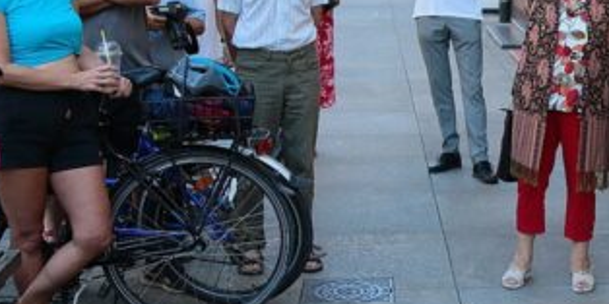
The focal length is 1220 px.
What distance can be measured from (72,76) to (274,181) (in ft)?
3.26

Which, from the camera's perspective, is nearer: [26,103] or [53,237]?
[26,103]

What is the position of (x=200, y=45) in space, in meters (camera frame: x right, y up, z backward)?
(-0.62, 0.65, -7.42)

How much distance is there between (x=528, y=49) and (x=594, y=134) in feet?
1.54

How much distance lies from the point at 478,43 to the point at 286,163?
229 cm

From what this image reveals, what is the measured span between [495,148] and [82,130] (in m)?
4.45

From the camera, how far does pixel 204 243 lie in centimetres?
495

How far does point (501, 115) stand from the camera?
9.52 metres

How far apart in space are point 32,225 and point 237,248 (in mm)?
991

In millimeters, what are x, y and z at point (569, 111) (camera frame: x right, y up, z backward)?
(1127, 174, -5130)

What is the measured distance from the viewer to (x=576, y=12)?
5.05 metres

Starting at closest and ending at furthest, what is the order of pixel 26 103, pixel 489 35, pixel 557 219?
pixel 26 103 < pixel 557 219 < pixel 489 35

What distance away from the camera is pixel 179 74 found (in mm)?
4924

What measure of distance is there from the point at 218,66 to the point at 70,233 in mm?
874

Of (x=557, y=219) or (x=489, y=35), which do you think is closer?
(x=557, y=219)

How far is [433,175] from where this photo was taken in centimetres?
762

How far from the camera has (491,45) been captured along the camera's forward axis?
13877mm

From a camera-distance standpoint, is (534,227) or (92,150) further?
(534,227)

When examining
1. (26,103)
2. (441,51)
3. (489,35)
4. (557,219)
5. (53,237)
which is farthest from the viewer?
(489,35)

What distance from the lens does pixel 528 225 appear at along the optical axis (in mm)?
5361

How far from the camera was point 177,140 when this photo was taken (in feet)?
16.1

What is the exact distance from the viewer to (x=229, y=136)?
494 centimetres

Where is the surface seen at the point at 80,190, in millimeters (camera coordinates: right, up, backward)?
(-784, -136, -4354)
